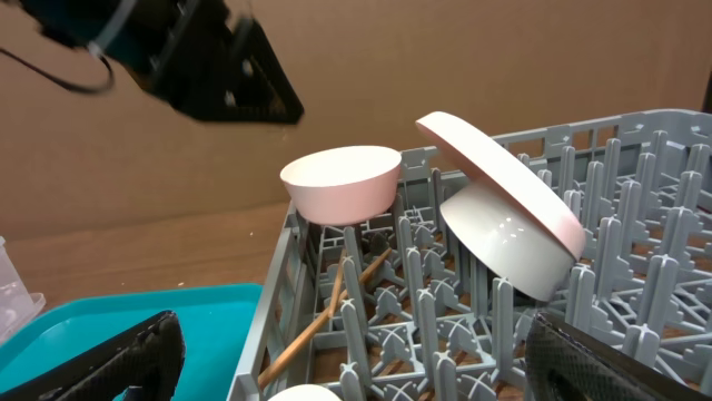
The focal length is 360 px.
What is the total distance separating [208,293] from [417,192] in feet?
0.947

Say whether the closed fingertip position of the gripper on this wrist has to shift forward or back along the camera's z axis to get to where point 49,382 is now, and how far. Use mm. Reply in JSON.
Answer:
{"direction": "back", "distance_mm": 35}

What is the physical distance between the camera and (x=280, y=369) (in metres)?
0.232

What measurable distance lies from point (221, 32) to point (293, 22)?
354 millimetres

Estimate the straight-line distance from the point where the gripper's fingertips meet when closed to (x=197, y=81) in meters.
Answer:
0.168

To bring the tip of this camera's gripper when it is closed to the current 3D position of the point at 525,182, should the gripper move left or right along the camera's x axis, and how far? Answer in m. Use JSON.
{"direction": "right", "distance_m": 0.122}

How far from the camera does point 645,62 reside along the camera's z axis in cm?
52.7

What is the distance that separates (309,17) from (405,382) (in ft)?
1.570

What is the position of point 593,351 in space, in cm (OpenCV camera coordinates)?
(4.8, 3.0, 7.1)

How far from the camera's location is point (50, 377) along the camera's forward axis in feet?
0.201

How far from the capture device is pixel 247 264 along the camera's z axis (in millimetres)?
481

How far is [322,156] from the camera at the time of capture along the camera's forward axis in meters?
0.400

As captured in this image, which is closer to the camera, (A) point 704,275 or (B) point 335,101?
(A) point 704,275

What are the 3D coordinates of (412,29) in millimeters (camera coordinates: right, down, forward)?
(86, -244, 518)

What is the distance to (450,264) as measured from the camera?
39.7cm

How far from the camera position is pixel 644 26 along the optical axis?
50.6cm

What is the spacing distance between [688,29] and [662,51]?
37 mm

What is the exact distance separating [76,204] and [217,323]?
0.484 meters

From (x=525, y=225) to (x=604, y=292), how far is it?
0.396ft

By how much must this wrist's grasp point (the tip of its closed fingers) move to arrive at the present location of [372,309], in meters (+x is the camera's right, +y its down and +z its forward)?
(0.019, 0.071, 0.254)

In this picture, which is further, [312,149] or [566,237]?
[312,149]

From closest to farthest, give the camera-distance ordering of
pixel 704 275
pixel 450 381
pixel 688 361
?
pixel 450 381, pixel 688 361, pixel 704 275

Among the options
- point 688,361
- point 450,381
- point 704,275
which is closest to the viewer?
point 450,381

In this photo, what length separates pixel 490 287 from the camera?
300 millimetres

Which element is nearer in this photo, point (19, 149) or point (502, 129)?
point (502, 129)

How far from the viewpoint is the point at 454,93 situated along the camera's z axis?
0.554 metres

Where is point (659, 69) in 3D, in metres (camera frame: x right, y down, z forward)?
(0.454, -0.192, 0.530)
